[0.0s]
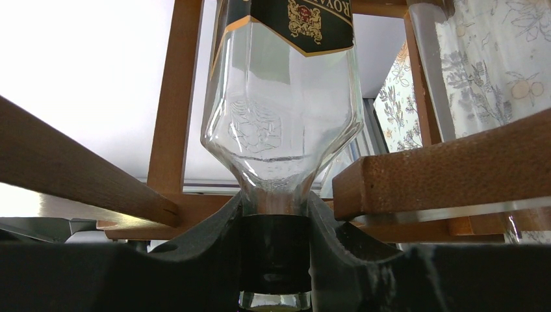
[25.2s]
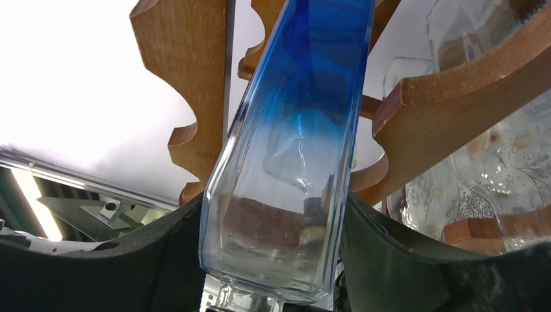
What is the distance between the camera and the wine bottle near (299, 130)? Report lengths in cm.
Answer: about 13.2 centimeters
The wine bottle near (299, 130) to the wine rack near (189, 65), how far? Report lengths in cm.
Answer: about 5.7 centimeters
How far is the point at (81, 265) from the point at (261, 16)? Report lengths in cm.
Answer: about 32.7 centimeters
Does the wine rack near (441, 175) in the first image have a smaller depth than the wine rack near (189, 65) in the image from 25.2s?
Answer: yes
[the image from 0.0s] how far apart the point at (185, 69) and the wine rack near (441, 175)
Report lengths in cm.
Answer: about 19.6 centimeters
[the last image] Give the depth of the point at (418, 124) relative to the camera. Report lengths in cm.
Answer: about 11.7 centimeters
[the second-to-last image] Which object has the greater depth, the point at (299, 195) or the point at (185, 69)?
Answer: the point at (185, 69)
